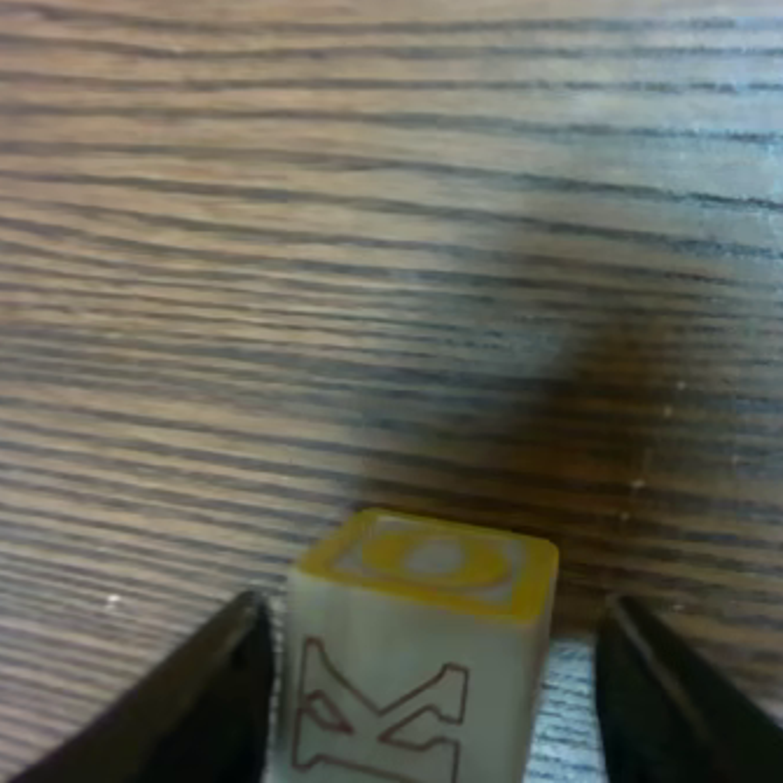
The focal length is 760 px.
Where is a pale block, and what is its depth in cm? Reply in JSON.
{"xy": [419, 594], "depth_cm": 8.6}
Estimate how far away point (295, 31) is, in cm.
11.5
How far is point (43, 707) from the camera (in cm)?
13.5
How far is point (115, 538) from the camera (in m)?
0.129
